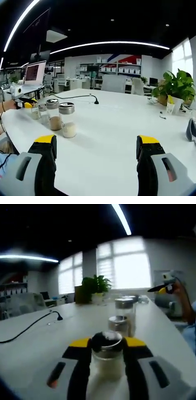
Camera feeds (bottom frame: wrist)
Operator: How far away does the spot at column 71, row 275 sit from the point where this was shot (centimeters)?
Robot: Close to 355.0 centimeters.
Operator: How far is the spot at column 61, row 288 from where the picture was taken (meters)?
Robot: About 3.958 meters from the camera.
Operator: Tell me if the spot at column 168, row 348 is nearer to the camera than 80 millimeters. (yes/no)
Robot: no
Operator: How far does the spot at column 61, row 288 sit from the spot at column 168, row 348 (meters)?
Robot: Somewhere around 4.391 meters.
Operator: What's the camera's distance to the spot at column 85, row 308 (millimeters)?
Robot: It's 835 millimeters away.
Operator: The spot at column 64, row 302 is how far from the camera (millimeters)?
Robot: Close to 3253 millimeters.
